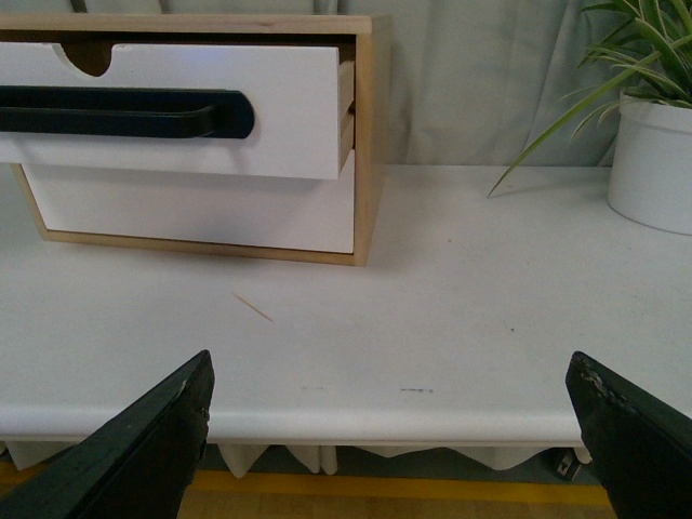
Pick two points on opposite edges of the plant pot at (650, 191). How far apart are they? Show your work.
Physical size ≈ 13.0 cm
Edges: (648, 225), (665, 106)
Size in the image = √((665 − 648)² + (225 − 106)²) = 120 px
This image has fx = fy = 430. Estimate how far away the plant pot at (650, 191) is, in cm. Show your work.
Distance = focal length × physical size ÷ size in the image = 430 × 13.0 ÷ 120 = 46.6 cm
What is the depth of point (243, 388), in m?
0.286
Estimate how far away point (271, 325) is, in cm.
34.0
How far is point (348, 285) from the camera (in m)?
0.386
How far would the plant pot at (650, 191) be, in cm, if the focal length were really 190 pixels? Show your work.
Distance = focal length × physical size ÷ size in the image = 190 × 13.0 ÷ 120 = 20.6 cm
